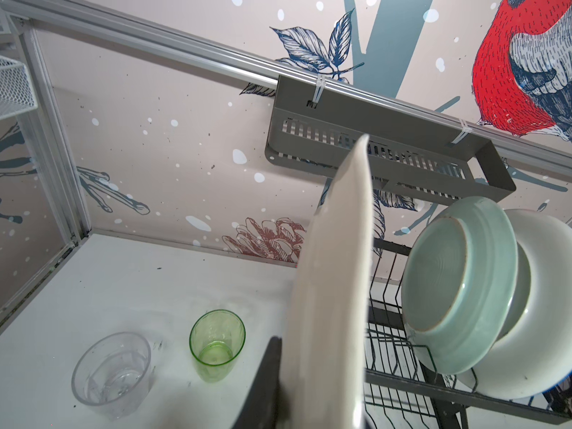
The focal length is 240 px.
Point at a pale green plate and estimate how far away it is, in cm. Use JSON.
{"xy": [458, 282], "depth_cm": 24.7}
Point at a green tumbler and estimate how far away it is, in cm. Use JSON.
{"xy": [216, 345], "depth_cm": 44.4}
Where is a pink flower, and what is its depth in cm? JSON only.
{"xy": [271, 241], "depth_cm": 64.7}
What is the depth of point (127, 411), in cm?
33.7
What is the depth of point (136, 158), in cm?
50.9
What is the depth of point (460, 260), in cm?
25.3
